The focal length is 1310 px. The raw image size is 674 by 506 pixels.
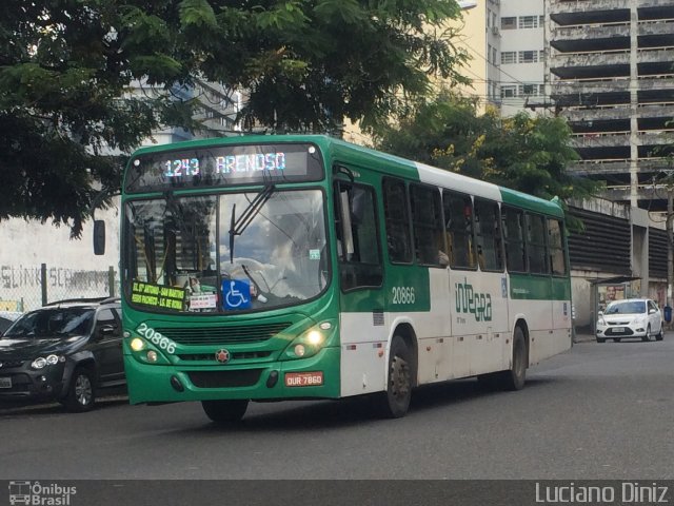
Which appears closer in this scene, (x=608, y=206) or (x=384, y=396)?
(x=384, y=396)

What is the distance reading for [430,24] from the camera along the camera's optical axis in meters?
16.7

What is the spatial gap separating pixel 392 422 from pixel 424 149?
26.8 meters

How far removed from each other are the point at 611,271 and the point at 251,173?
171ft

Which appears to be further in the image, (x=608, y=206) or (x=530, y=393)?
(x=608, y=206)

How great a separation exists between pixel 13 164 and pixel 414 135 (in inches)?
857

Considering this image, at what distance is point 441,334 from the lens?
16.7 metres

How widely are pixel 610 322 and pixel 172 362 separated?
35.6 meters

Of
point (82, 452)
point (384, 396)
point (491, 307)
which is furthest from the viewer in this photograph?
point (491, 307)

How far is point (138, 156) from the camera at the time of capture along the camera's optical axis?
14328mm

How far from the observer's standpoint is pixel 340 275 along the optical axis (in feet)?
44.4

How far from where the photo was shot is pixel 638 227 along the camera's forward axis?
71.4 metres

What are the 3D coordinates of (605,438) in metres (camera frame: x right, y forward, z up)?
(2.53, 12.41, -1.75)

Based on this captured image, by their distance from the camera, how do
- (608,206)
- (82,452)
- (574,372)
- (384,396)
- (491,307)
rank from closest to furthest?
(82,452)
(384,396)
(491,307)
(574,372)
(608,206)

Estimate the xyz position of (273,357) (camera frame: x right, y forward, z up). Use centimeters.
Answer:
(-65, 1331, -106)

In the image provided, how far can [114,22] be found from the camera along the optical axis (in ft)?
52.2

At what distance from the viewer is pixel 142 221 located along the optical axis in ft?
46.5

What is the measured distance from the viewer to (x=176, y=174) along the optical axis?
14.1 metres

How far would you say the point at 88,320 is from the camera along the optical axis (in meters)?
19.5

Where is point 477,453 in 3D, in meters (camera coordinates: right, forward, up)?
(1.21, 11.32, -1.73)

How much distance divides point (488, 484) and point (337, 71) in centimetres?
890

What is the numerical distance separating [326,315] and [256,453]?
2070mm

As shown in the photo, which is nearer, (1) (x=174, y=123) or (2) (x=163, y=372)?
(2) (x=163, y=372)
